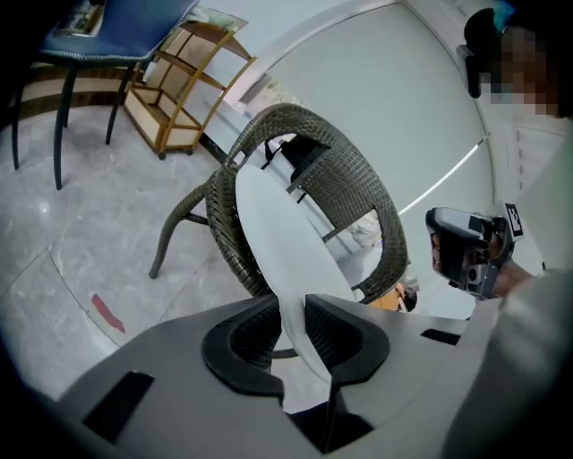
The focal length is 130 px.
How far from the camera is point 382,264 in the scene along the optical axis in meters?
0.356

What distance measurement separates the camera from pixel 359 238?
3.438 ft

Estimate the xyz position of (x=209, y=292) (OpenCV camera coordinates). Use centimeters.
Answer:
(-31.9, 25.3, 46.6)

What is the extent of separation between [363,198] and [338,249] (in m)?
0.787

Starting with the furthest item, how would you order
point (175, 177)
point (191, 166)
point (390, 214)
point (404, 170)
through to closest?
point (404, 170) > point (191, 166) > point (175, 177) > point (390, 214)

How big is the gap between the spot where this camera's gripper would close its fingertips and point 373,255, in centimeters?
113.4

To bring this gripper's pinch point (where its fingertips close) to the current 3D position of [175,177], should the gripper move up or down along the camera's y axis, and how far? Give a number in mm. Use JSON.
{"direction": "up", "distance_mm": 314}

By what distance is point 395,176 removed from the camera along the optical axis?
94.7 cm

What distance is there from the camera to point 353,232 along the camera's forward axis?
1.053 meters

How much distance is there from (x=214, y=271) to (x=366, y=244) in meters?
1.124

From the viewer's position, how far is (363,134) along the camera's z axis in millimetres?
843

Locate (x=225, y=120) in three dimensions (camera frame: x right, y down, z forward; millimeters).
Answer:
(-449, -768, 752)

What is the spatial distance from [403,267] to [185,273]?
2.448 feet

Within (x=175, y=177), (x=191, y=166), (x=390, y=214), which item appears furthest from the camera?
(x=191, y=166)

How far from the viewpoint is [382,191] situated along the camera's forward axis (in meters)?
0.442

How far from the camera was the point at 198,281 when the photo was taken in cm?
46.1

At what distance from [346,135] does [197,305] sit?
1.347 m

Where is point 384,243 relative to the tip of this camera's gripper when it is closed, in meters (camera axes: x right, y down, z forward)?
(0.302, -0.008, 0.277)

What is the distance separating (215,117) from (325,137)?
896 millimetres

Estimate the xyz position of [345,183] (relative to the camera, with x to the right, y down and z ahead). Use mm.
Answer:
(203, -167, 457)

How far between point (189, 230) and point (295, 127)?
0.591 metres

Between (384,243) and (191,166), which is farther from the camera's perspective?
(191,166)

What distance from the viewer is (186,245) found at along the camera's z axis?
496 millimetres

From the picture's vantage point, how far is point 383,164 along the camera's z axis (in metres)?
0.923

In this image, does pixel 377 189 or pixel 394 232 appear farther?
pixel 377 189

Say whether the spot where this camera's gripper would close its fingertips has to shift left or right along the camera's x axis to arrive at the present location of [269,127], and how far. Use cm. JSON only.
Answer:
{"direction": "left", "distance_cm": 5.4}

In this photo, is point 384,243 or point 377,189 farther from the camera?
point 377,189
